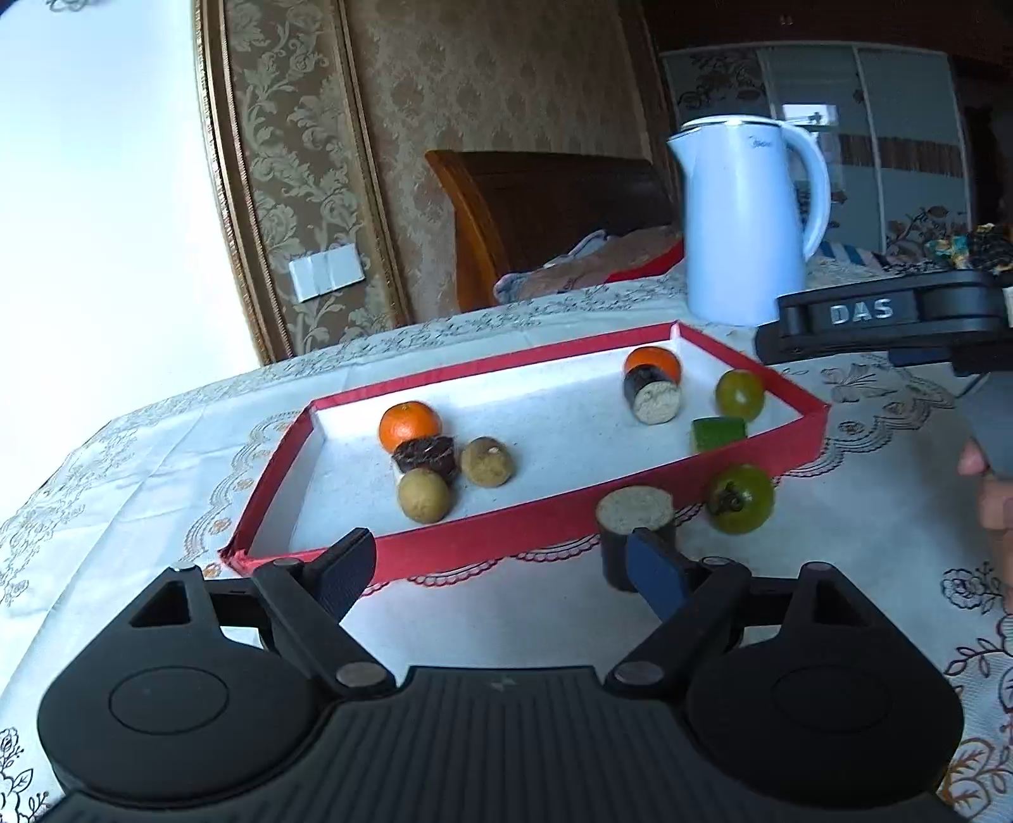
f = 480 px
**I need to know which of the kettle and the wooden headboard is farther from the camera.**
the wooden headboard

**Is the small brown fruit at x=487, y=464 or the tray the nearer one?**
the small brown fruit

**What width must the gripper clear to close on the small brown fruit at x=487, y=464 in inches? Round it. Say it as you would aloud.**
one inch

